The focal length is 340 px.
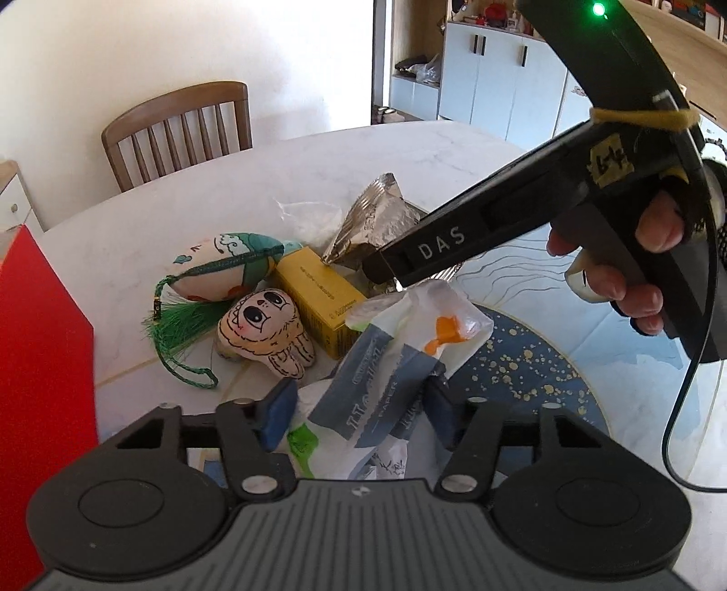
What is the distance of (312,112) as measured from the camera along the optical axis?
43.03 inches

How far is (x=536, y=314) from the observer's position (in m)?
0.234

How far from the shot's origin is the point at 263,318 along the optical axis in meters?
0.180

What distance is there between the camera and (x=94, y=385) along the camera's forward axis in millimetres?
181

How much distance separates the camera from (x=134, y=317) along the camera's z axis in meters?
0.225

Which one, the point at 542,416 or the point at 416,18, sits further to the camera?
the point at 416,18

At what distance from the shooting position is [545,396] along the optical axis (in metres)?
0.188

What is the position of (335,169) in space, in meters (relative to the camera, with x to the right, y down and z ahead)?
(-0.029, -0.157, 0.380)

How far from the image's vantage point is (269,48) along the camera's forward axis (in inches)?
33.03

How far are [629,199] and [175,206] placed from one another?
0.396 m

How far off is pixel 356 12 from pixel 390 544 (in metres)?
1.352

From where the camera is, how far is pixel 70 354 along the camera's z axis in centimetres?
16.1

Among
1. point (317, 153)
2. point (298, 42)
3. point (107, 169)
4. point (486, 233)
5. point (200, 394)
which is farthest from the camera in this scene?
point (298, 42)

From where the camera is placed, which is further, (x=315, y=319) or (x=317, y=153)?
(x=317, y=153)

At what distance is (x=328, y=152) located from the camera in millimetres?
413

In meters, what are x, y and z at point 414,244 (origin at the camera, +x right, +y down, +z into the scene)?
(0.021, -0.023, 0.130)

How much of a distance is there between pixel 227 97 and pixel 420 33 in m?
2.502

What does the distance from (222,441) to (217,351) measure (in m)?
0.143

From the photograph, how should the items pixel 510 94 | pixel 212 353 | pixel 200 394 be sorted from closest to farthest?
pixel 200 394, pixel 212 353, pixel 510 94

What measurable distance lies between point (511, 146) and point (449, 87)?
2.139 metres

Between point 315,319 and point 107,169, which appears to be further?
point 107,169

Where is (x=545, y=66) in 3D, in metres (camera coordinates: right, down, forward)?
(1.089, -1.385, 1.410)

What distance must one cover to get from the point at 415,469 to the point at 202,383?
13.6cm
